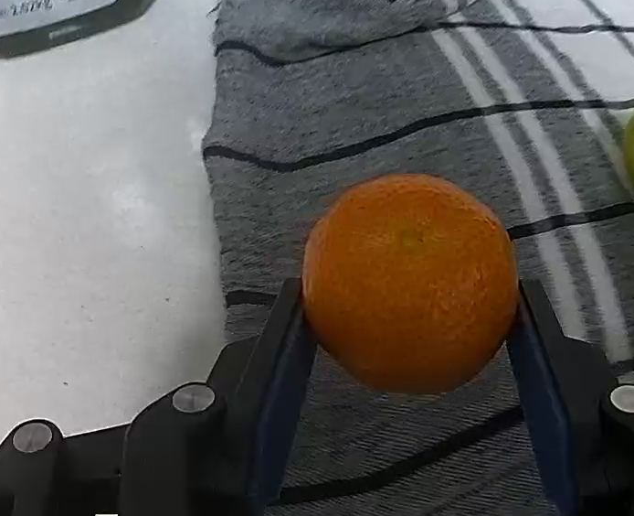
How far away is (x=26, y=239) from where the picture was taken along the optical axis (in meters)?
0.202

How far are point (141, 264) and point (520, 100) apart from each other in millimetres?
177

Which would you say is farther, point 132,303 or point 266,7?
point 266,7

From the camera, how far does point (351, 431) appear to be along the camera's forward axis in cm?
16.3

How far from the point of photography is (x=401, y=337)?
99mm

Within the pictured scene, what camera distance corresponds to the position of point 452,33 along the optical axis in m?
0.260

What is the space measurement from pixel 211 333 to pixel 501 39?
0.657 feet

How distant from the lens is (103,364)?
0.178 m

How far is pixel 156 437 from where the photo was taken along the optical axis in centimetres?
7.5

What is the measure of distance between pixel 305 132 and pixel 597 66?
15.6cm

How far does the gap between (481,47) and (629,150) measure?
0.098 meters

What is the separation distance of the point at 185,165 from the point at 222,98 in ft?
0.105

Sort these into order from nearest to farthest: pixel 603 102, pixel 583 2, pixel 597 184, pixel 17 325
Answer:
pixel 17 325 → pixel 597 184 → pixel 603 102 → pixel 583 2

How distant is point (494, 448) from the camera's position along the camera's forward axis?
16.0 cm

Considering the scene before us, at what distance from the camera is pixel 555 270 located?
7.54 inches

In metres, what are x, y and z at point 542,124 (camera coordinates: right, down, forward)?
(0.099, -0.057, 0.228)

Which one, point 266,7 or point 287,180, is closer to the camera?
point 287,180

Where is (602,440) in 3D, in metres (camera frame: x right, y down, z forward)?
(0.039, 0.028, 0.070)

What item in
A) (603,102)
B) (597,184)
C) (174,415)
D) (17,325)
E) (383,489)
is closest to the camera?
(174,415)

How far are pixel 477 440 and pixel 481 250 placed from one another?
85mm

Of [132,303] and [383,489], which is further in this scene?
[132,303]

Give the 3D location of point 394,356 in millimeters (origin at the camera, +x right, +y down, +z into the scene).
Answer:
(14, 18, 101)

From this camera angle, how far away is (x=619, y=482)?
64 mm
